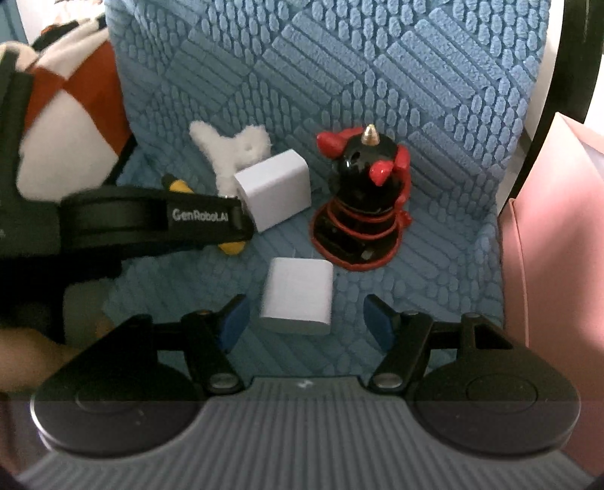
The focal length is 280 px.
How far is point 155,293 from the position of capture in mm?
195

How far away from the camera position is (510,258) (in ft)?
0.56

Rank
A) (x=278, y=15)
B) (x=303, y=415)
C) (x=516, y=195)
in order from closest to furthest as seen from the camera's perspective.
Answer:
(x=303, y=415), (x=278, y=15), (x=516, y=195)

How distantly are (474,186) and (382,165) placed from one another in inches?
4.25

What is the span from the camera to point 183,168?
9.89 inches

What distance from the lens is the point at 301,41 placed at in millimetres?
161

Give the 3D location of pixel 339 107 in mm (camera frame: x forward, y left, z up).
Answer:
(192, -23, 95)

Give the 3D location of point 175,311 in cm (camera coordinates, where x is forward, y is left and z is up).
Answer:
(18.4, 9.8, -5.7)

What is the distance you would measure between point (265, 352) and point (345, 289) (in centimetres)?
6.9

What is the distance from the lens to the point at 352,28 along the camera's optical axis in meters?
0.15

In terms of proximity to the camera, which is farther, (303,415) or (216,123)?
(216,123)

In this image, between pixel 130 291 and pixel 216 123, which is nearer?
pixel 130 291

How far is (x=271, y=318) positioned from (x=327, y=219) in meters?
0.09

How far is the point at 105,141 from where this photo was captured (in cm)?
21.7

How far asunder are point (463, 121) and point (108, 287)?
1.041 feet

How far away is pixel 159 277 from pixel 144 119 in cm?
15.7

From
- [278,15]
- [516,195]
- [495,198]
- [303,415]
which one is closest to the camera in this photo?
[303,415]

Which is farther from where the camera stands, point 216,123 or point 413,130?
point 216,123

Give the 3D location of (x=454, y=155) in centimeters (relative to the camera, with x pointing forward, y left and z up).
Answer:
(18.8, -11.3, 6.1)

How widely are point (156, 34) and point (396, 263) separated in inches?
10.76

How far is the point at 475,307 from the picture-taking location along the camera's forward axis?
0.16 meters

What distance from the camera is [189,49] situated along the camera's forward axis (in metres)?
0.18

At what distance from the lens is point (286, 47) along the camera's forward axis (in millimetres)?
167
